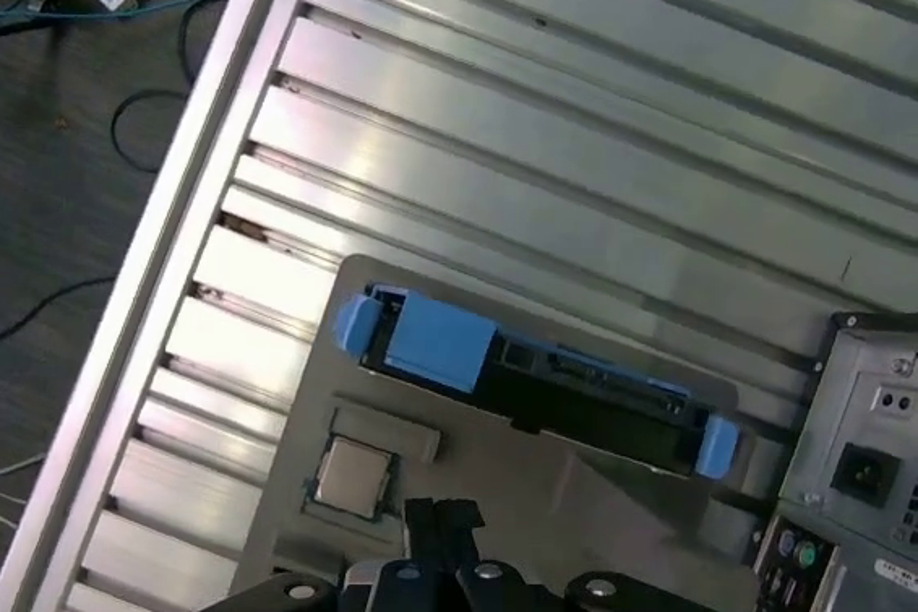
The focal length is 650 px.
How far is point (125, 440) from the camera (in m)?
0.337
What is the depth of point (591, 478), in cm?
32.8
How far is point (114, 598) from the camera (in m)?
0.333
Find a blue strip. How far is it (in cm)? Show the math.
Location: (714, 461)
Opposite edges: (709, 478), (726, 418)
Size in pixels = √((726 - 709)² + (478 - 418)²) = 62 px
Real size ≈ 1.7 cm
Depth = focal length · real size / size in pixels = 650 · 1.7 / 62 = 17.8 cm
